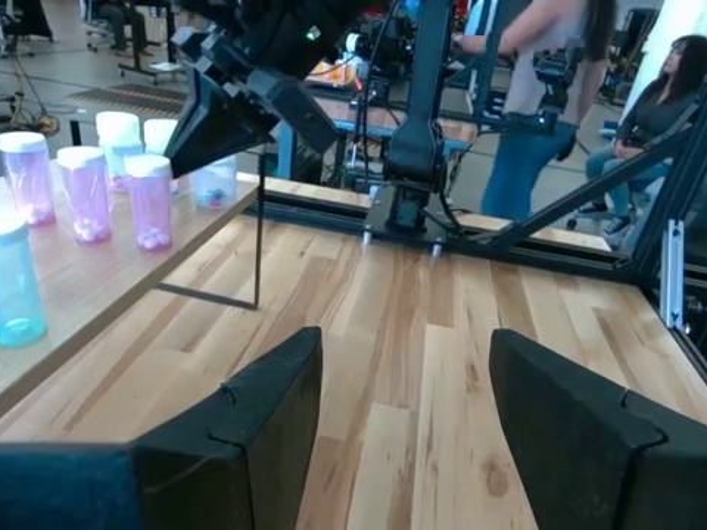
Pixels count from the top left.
the spot at pixel (433, 77) or the spot at pixel (8, 240) farther away ... spot at pixel (433, 77)
the spot at pixel (433, 77)–the spot at pixel (8, 240) distance (centimetres) ... 53.0
range to the spot at pixel (498, 262) (centimetres) ... 70.8
Euclidean distance the spot at pixel (498, 262) to the spot at pixel (662, 317) (centimetres) ... 22.7
